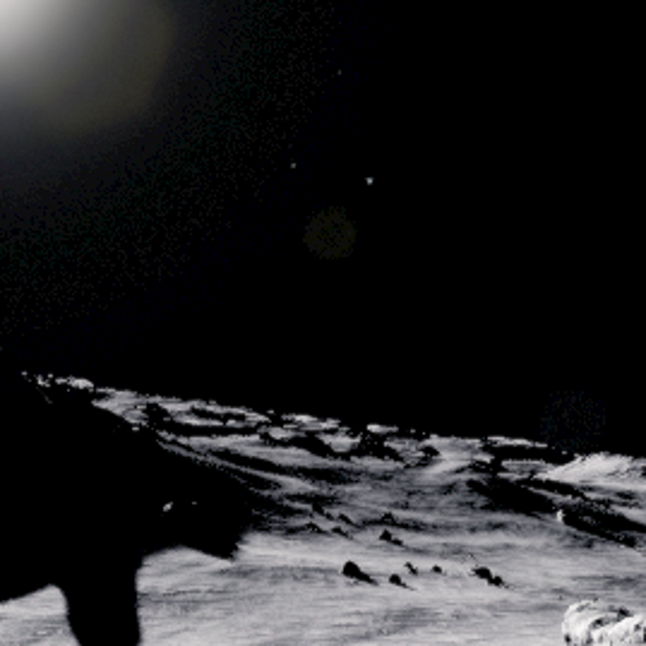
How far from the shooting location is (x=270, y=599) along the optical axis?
53.7 m

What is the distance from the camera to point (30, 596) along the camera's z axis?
54.7m

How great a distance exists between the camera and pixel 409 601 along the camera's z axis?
55482 millimetres

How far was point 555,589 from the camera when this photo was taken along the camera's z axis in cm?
7225

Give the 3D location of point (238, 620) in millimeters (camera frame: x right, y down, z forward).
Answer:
(-4582, 18605, 48107)

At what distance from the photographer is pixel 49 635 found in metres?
46.0

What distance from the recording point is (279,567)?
64.6 m

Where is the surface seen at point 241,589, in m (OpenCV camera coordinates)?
(-5.21, 19.61, 56.46)

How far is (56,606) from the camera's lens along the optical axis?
52.4 meters

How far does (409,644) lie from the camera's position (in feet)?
138

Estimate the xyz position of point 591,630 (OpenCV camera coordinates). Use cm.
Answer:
(1116, 1286, 3001)

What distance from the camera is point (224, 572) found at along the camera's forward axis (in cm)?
6170
